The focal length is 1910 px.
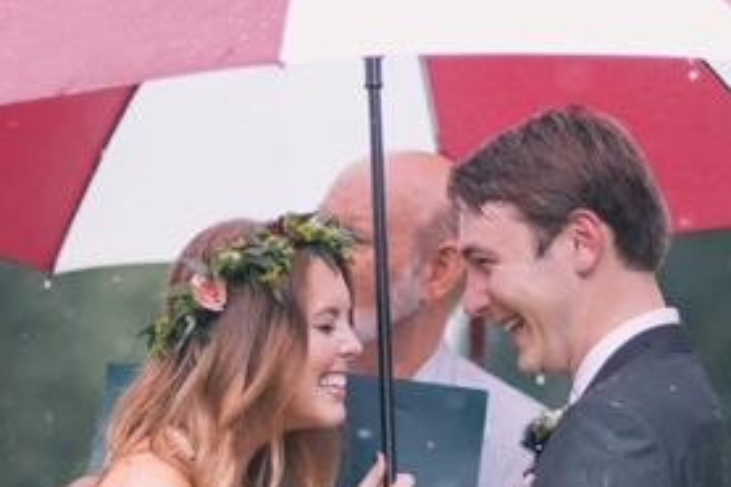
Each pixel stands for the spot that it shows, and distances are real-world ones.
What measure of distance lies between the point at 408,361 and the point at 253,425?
100 cm

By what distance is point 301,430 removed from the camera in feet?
11.0

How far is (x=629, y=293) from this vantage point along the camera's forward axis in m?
2.91

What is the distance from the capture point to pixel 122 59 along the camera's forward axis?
256 centimetres

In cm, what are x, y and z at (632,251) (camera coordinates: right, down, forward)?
(41, 1, 291)

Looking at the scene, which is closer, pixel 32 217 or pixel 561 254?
pixel 561 254

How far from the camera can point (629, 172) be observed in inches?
113

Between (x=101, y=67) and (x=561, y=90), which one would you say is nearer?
(x=101, y=67)

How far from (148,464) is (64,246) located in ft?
3.62

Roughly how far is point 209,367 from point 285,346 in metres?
0.13

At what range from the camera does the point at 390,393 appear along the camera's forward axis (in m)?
3.21

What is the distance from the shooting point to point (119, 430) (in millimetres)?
3173

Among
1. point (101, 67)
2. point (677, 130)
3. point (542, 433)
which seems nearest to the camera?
point (101, 67)

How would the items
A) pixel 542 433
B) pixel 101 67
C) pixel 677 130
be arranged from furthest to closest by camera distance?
pixel 677 130 > pixel 542 433 > pixel 101 67

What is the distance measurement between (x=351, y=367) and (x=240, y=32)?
5.08 ft

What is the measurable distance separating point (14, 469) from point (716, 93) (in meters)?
17.9

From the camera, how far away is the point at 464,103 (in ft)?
13.9

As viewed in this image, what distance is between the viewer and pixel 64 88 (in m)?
2.56

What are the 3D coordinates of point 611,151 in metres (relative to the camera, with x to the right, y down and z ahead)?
(0.37, -0.14, 2.89)

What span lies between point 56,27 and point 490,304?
786mm

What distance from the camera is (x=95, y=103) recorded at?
13.1 ft

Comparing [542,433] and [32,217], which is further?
[32,217]

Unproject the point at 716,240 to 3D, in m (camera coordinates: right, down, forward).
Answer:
(2.91, -0.02, 15.84)
